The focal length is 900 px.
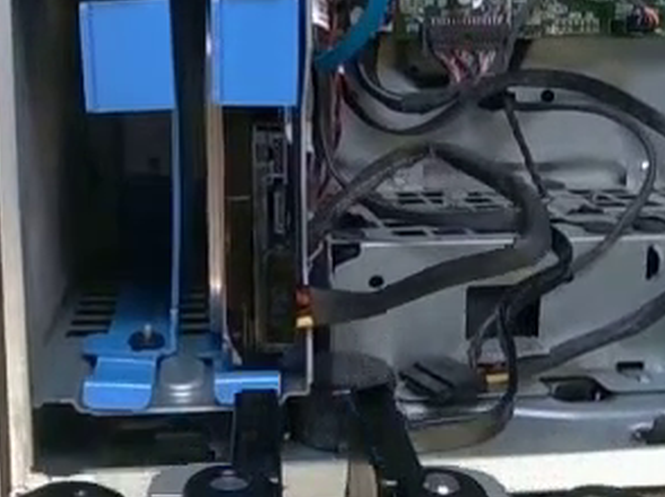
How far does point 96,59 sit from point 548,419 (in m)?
0.167

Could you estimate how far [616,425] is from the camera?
269mm

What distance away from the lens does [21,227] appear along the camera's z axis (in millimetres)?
199

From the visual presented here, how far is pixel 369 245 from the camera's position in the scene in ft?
0.929

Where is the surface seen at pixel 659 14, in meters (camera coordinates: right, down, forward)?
(0.130, -0.094, 0.364)

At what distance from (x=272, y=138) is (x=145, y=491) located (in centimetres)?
8.8

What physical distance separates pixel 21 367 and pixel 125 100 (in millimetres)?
67

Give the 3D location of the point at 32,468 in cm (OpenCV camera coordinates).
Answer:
(-7.0, 5.1, 20.9)

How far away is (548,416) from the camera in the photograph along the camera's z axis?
277 mm

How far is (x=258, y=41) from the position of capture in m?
0.206

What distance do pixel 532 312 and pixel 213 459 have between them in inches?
4.91

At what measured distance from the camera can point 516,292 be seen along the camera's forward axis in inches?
11.47

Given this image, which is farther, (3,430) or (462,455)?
(462,455)

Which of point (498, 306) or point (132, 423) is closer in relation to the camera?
point (132, 423)

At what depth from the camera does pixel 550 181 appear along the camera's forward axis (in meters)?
0.382

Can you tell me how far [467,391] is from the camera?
11.12 inches

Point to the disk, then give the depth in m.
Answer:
(258,211), 0.221 m

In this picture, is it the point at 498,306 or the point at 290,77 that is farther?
the point at 498,306
